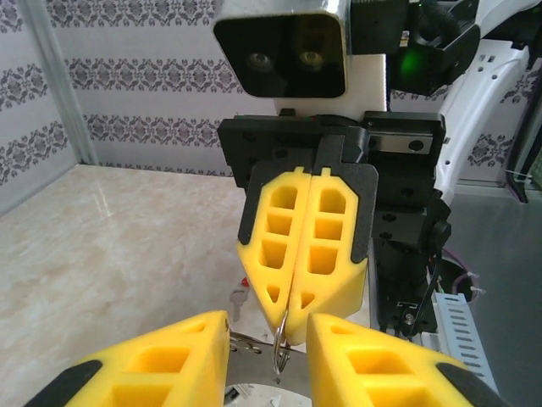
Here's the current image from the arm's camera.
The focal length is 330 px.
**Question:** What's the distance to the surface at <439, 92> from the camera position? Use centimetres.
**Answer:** 62.6 centimetres

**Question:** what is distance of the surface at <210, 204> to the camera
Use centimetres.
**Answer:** 67.0 centimetres

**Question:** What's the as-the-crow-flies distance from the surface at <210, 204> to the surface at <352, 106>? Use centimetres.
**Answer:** 54.3 centimetres

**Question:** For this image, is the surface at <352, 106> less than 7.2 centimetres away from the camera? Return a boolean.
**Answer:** False

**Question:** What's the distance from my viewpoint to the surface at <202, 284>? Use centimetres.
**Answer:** 49.4 centimetres

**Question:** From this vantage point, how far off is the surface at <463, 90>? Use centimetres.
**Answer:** 39.1 centimetres

